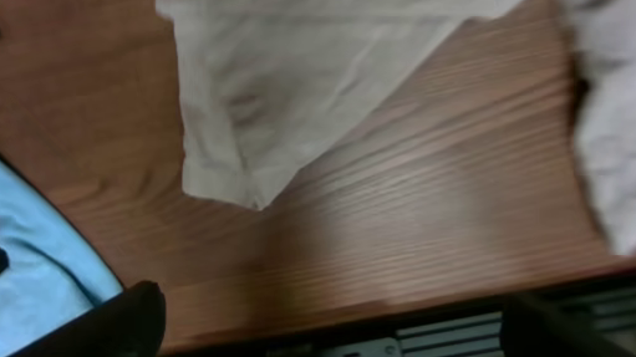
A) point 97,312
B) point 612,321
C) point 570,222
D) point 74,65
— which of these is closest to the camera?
point 97,312

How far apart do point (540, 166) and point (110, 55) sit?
318mm

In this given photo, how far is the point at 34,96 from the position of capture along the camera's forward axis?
0.940 feet

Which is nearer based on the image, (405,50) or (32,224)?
(405,50)

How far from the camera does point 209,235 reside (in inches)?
13.56

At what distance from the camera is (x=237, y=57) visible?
0.27m

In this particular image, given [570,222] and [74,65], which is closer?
[74,65]

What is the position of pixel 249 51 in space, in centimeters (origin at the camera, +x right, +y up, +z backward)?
(-4.5, 8.4, -26.6)

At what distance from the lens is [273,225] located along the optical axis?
1.106 feet

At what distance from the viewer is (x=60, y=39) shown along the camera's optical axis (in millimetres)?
266

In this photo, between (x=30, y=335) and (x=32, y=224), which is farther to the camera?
(x=30, y=335)

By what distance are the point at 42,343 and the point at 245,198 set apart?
258 millimetres

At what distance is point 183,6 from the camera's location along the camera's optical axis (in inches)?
9.94

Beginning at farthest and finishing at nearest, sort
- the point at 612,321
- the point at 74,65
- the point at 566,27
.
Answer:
the point at 612,321, the point at 74,65, the point at 566,27

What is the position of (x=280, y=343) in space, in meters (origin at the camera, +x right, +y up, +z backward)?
(-0.035, -0.156, -0.389)

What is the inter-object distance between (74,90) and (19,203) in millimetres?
109

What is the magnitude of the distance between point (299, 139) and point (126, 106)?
0.406 feet

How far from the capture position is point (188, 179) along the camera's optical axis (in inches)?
12.49

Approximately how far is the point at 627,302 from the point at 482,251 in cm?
14.8

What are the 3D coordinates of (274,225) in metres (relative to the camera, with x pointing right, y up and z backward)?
(-0.035, -0.039, -0.337)

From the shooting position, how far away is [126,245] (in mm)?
352

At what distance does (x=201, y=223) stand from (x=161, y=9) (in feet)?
0.55

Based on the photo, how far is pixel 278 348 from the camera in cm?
38.0
